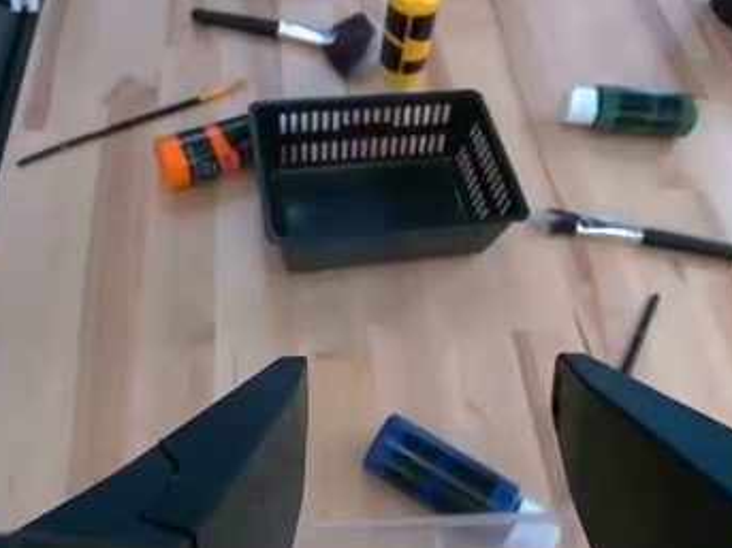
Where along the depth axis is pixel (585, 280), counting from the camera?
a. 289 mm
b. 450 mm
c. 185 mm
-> b. 450 mm
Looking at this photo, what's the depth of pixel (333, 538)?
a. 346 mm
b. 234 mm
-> a. 346 mm
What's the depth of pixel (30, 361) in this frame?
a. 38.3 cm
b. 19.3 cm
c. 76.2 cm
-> a. 38.3 cm
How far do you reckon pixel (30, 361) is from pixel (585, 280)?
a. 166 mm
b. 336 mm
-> b. 336 mm
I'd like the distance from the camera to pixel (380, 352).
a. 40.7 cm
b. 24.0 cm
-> a. 40.7 cm
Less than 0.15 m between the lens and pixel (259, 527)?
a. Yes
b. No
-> a. Yes
